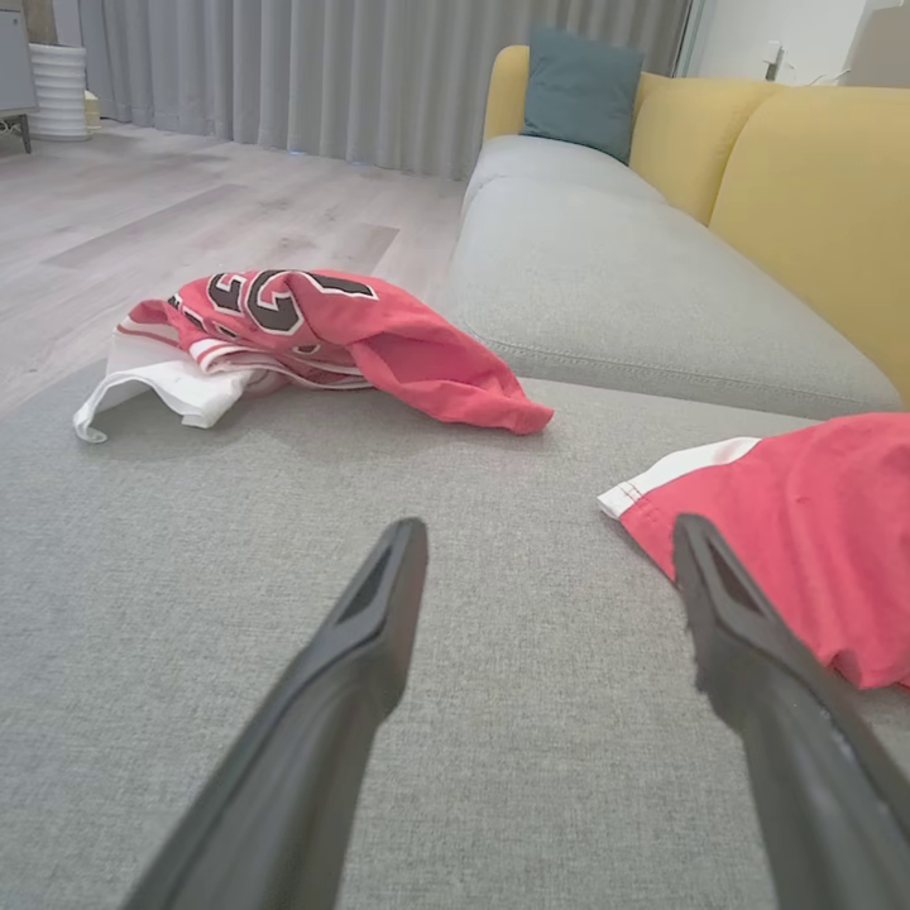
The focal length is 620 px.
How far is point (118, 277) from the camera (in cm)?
144.8
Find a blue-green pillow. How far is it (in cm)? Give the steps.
Location: (582, 80)
Edge pixels: (527, 87), (633, 102)
Apparent size = sqrt((633 - 527)**2 + (102 - 87)**2) = 107 px
Actual size ~ 44.0 cm
Depth = focal length * actual size / apparent size = 620 * 44.0 / 107 = 255.0 cm
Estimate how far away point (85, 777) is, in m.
0.179
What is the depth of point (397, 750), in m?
0.201
